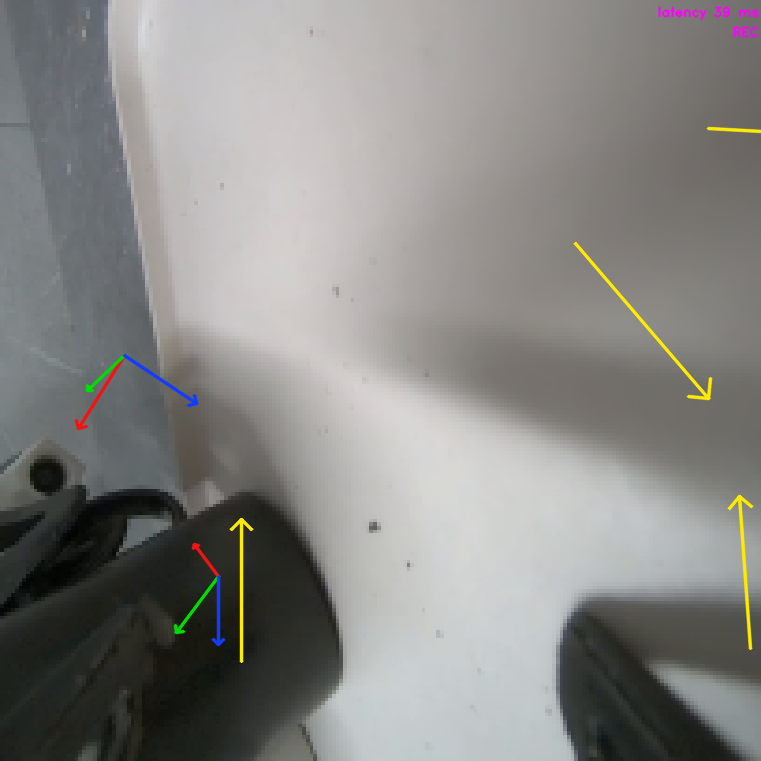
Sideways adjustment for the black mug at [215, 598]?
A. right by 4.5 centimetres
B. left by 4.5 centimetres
B. left by 4.5 centimetres
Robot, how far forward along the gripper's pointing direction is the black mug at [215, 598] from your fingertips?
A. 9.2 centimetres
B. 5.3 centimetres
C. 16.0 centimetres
B. 5.3 centimetres
